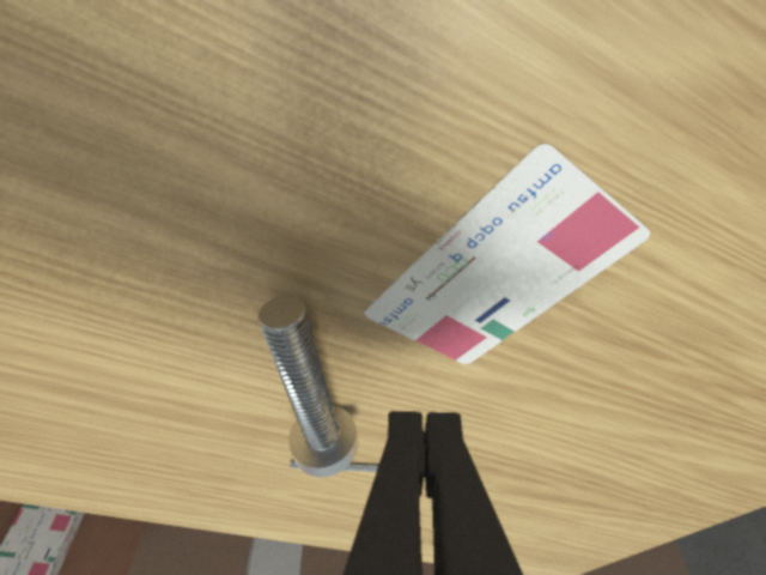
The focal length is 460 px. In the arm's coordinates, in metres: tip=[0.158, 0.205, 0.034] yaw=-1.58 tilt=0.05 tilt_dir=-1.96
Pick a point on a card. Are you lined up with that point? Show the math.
Card: at (509, 258)
Going straight down, the gripper lands at: (411, 292)
Gap right in the picture ~ 0.032 m
Gap up in the picture ~ 0.016 m
Picture right, in the arm's axes = (cos(yaw), sin(yaw)) = (cos(-1.58), sin(-1.58)) = (-0.009, -1.000)
Picture up, in the arm's axes = (-sin(yaw), cos(yaw)) = (1.000, -0.009)
Move = gap right * picture right + gap up * picture up = 0.032 * (-0.009, -1.000) + 0.016 * (1.000, -0.009) = (0.016, -0.032) m
New position = tip + move = (0.158, 0.205) + (0.016, -0.032) = (0.174, 0.173) m
Length of the move = sqrt(0.016**2 + (-0.032)**2) = 0.036 m
Lined up (within 0.02 m)? 0.036 >= 0.02, so no
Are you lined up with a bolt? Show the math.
Bolt: at (306, 391)
Going straight down, the gripper lands at: (411, 292)
Gap right in the picture ~ -0.039 m
Gap up in the picture ~ -0.029 m
Picture right, in the arm's axes = (cos(yaw), sin(yaw)) = (cos(-1.58), sin(-1.58)) = (-0.009, -1.000)
Picture up, in the arm's axes = (-sin(yaw), cos(yaw)) = (1.000, -0.009)
Move = gap right * picture right + gap up * picture up = -0.039 * (-0.009, -1.000) + (-0.029) * (1.000, -0.009) = (-0.029, 0.039) m
New position = tip + move = (0.158, 0.205) + (-0.029, 0.039) = (0.129, 0.244) m
Length of the move = sqrt((-0.029)**2 + 0.039**2) = 0.049 m
Lined up (within 0.02 m)? 0.049 >= 0.02, so no
